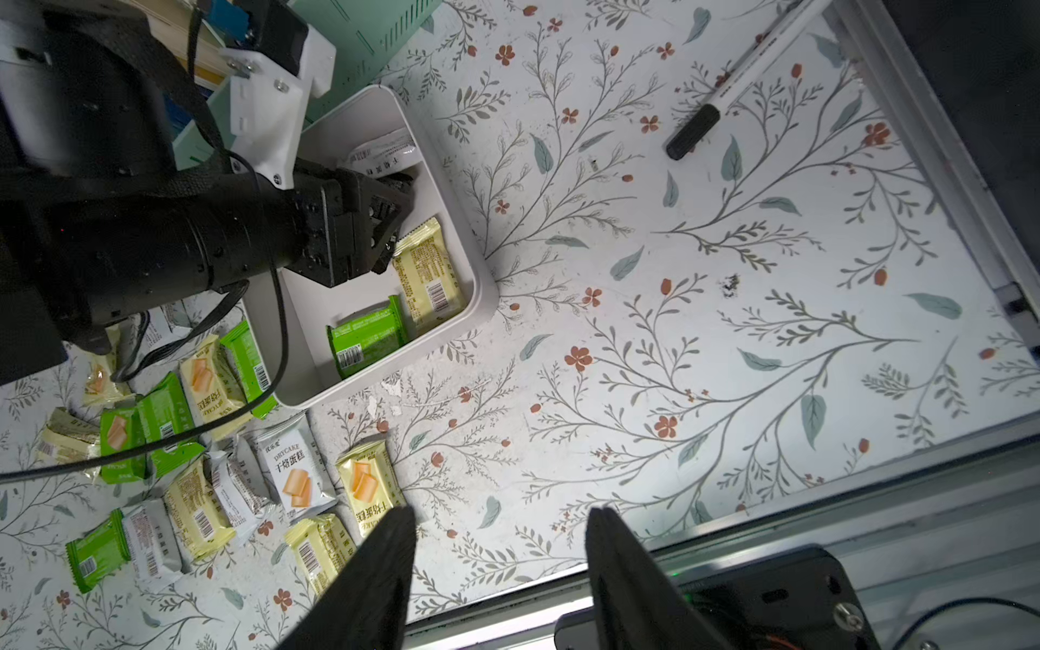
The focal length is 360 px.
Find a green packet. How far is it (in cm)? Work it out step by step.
Location: (366, 337)
Edge pixels: (332, 354), (403, 319)
Apparent size = sqrt((403 - 332)^2 + (354 - 319)^2) = 79 px
Physical size: about 7.0 cm
Distance from the camera = focal length * physical size / apparent size = 360 * 7.0 / 79 = 31.9 cm
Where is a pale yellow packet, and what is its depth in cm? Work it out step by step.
Location: (427, 276)
Edge pixels: (401, 284), (451, 267)
Apparent size = sqrt((451 - 401)^2 + (284 - 267)^2) = 53 px
Physical size: about 4.5 cm
Distance from the camera = focal length * physical size / apparent size = 360 * 4.5 / 53 = 30.6 cm
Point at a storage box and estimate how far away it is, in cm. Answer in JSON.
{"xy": [481, 292], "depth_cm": 26.0}
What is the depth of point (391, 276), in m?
0.328
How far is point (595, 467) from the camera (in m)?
0.282
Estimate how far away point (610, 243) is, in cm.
28.9
